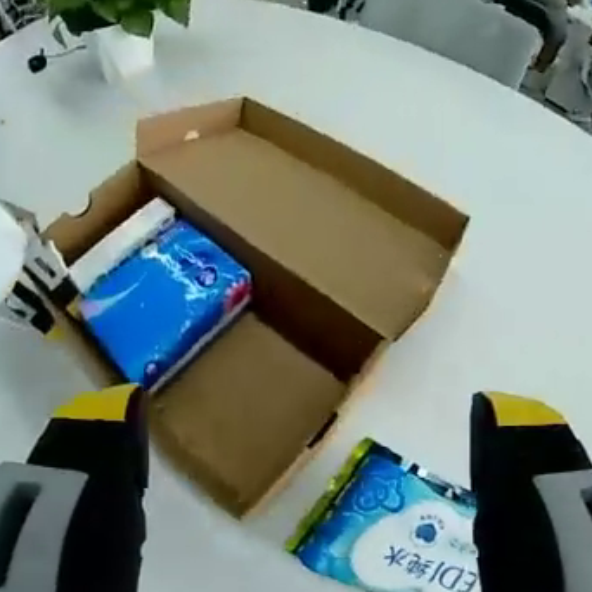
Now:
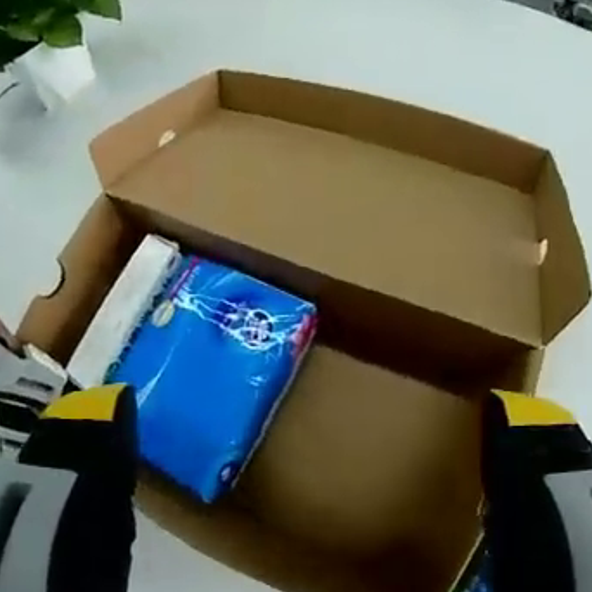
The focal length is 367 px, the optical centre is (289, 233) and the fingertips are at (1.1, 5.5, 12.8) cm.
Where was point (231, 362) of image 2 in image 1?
[179, 295]
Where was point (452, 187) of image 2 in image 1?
[385, 227]
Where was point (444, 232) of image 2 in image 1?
[360, 253]
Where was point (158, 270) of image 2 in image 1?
[155, 223]
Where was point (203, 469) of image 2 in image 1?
[134, 358]
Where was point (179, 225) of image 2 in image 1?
[181, 197]
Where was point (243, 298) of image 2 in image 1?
[204, 255]
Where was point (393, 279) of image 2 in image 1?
[311, 272]
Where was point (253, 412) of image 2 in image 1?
[183, 333]
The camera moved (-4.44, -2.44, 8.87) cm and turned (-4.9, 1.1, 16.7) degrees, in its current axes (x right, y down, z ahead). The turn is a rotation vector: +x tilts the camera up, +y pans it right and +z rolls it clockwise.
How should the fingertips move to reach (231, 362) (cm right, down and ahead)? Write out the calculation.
Same point in image 1: (179, 295)
Lens distortion: small
Corrected for the turn = (179, 295) rotated by (4.9, -1.1, -16.7) degrees = (191, 293)
Parallax in y = 293 − 362 = -69 px
Pixels from centre = 293 − 233 = 60 px
Depth = (focal length × move down − pixels from centre × move ahead) / parallax = (367 × (-2.44) − 60 × 8.87) / (-69) = (-895.48 − 532.2) / (-69) = -1427.68 / (-69) = 20.7 cm
Right of the camera ≈ -3.4 cm
Down from the camera ≈ 7.7 cm
From the fingertips = (right, down, depth) − fingertips = (-3.4, 7.7, 20.7) − (1.1, 5.5, 12.8) = (-4.5, 2.2, 7.9) cm
Between the fingers? no
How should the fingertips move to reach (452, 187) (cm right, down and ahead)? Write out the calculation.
Same point in image 1: (385, 227)
Lens distortion: too large to triangulate
Depth by eye ≈ 24.6 cm
Right of the camera ≈ 11.8 cm
Down from the camera ≈ -3.3 cm
From the fingertips = (right, down, depth) − fingertips = (11.8, -3.3, 24.6) − (1.1, 5.5, 12.8) = (10.7, -8.8, 11.8) cm
Between the fingers? no
